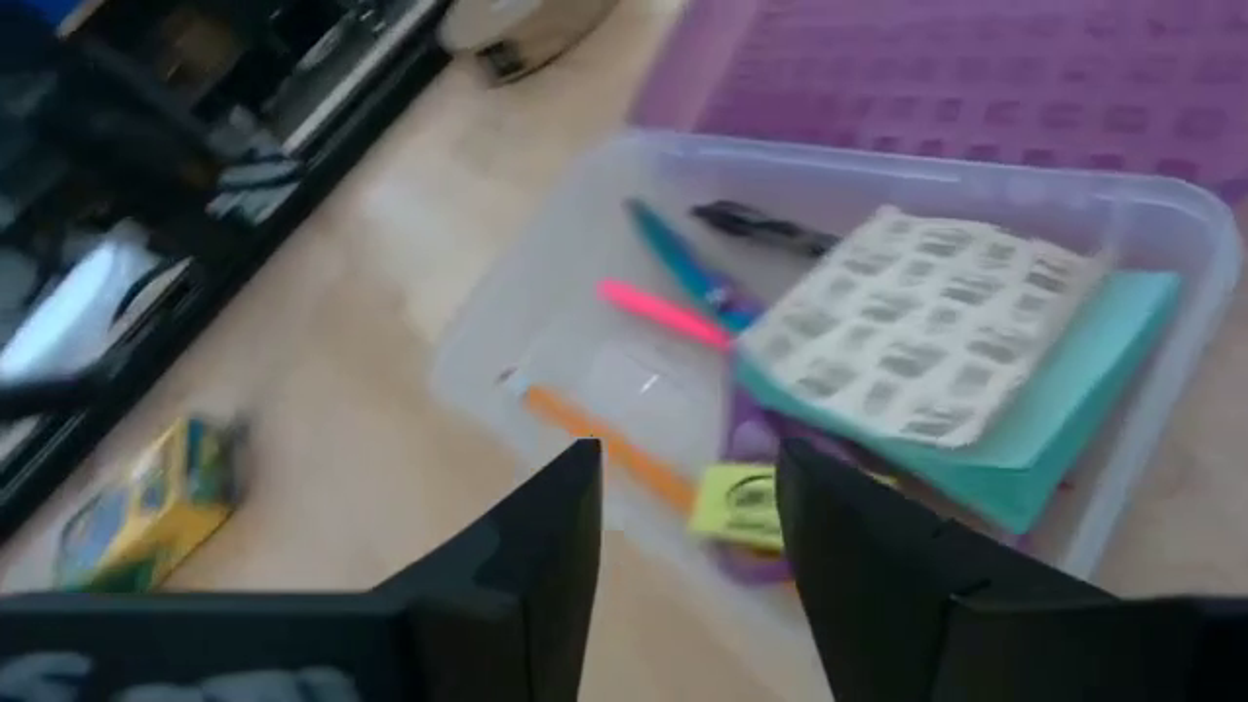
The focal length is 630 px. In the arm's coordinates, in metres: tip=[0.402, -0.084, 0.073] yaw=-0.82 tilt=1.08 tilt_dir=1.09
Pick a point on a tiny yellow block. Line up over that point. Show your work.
Tiny yellow block: at (740, 506)
Where the gripper would land: (826, 579)
Error right in the image ~ -0.012 m
Error up in the image ~ 0.014 m
Image right, in the arm's axes = (cos(yaw), sin(yaw)) = (cos(-0.82), sin(-0.82)) = (0.682, -0.731)
Image up, in the arm's axes = (-sin(yaw), cos(yaw)) = (0.731, 0.682)
Move = error right * image right + error up * image up = -0.012 * (0.682, -0.731) + 0.014 * (0.731, 0.682) = (0.002, 0.018) m
Target = tip + move = (0.402, -0.084) + (0.002, 0.018) = (0.404, -0.066) m
Distance to move = sqrt(0.002**2 + 0.018**2) = 0.018 m
Lined up already (within 0.02 m)? 0.018 < 0.02, so yes
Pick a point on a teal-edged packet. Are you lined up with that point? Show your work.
Teal-edged packet: at (956, 361)
Where the gripper would land: (826, 579)
Error right in the image ~ 0.046 m
Error up in the image ~ 0.036 m
Image right, in the arm's axes = (cos(yaw), sin(yaw)) = (cos(-0.82), sin(-0.82)) = (0.682, -0.731)
Image up, in the arm's axes = (-sin(yaw), cos(yaw)) = (0.731, 0.682)
Move = error right * image right + error up * image up = 0.046 * (0.682, -0.731) + 0.036 * (0.731, 0.682) = (0.058, -0.009) m
Target = tip + move = (0.402, -0.084) + (0.058, -0.009) = (0.460, -0.093) m
Distance to move = sqrt(0.058**2 + (-0.009)**2) = 0.059 m
Lined up (within 0.02 m)? 0.059 >= 0.02, so no
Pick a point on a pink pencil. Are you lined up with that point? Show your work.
Pink pencil: at (663, 314)
Where the gripper would land: (826, 579)
Error right in the image ~ -0.040 m
Error up in the image ~ 0.099 m
Image right, in the arm's axes = (cos(yaw), sin(yaw)) = (cos(-0.82), sin(-0.82)) = (0.682, -0.731)
Image up, in the arm's axes = (-sin(yaw), cos(yaw)) = (0.731, 0.682)
Move = error right * image right + error up * image up = -0.040 * (0.682, -0.731) + 0.099 * (0.731, 0.682) = (0.045, 0.097) m
Target = tip + move = (0.402, -0.084) + (0.045, 0.097) = (0.447, 0.013) m
Distance to move = sqrt(0.045**2 + 0.097**2) = 0.107 m
Lined up (within 0.02 m)? 0.107 >= 0.02, so no
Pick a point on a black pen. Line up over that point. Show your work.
Black pen: at (761, 227)
Where the gripper would land: (826, 579)
Error right in the image ~ 0.001 m
Error up in the image ~ 0.123 m
Image right, in the arm's axes = (cos(yaw), sin(yaw)) = (cos(-0.82), sin(-0.82)) = (0.682, -0.731)
Image up, in the arm's axes = (-sin(yaw), cos(yaw)) = (0.731, 0.682)
Move = error right * image right + error up * image up = 0.001 * (0.682, -0.731) + 0.123 * (0.731, 0.682) = (0.091, 0.083) m
Target = tip + move = (0.402, -0.084) + (0.091, 0.083) = (0.493, -0.001) m
Distance to move = sqrt(0.091**2 + 0.083**2) = 0.123 m
Lined up already (within 0.02 m)? 0.123 >= 0.02, so no
